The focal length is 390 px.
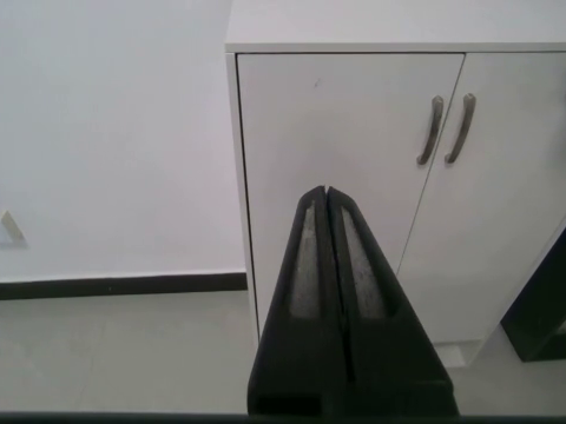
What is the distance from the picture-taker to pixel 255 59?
35.8cm

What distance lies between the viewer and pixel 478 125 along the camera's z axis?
16.88 inches

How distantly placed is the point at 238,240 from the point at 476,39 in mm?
633

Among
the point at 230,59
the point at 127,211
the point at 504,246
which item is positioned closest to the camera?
the point at 230,59

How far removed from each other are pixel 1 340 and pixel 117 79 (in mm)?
697

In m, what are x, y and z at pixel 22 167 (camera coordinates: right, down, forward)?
(-0.483, -0.082, 0.728)

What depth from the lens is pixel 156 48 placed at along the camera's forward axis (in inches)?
23.58

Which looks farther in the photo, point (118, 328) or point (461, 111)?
point (118, 328)

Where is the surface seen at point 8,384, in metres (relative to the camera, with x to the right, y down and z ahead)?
(-0.589, 0.372, 0.837)

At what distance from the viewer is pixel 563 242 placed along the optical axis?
701 millimetres

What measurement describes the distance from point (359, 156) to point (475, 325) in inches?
19.07

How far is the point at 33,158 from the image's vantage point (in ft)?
2.35

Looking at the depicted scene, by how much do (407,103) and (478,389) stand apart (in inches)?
28.76

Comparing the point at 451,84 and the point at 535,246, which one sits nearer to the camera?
the point at 451,84

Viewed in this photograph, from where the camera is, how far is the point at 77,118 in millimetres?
668

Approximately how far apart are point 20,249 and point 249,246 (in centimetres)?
63.7

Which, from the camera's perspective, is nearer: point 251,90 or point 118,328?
point 251,90

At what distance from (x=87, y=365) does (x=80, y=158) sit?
466mm

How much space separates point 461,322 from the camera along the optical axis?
713 mm

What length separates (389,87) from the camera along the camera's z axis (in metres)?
0.39

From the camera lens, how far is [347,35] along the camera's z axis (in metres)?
0.37

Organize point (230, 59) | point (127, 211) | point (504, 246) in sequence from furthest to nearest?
point (127, 211) → point (504, 246) → point (230, 59)

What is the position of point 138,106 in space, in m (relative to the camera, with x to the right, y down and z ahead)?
(-0.243, -0.178, 0.659)
